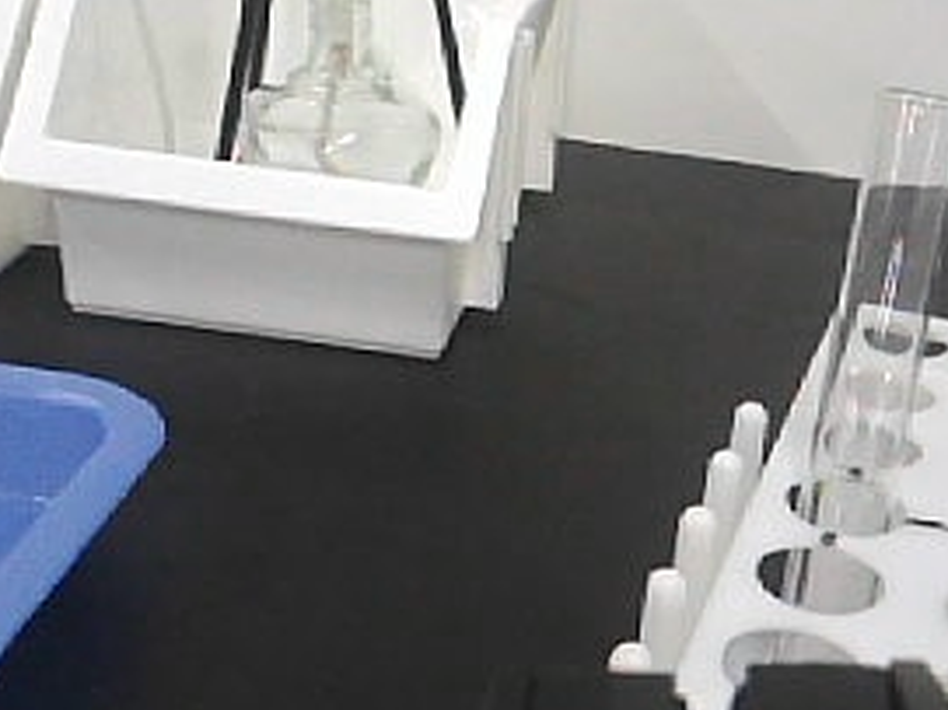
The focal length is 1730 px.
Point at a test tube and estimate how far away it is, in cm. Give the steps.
Pixel: (904, 201)
Edge pixels: (855, 479), (921, 93)
Apparent size = sqrt((921 - 855)^2 + (479 - 93)^2) = 392 px
Real size ≈ 7.8 cm
Depth = focal length * real size / apparent size = 1730 * 7.8 / 392 = 34.4 cm
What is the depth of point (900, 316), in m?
0.377
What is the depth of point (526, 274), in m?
0.668
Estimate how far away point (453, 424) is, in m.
0.547
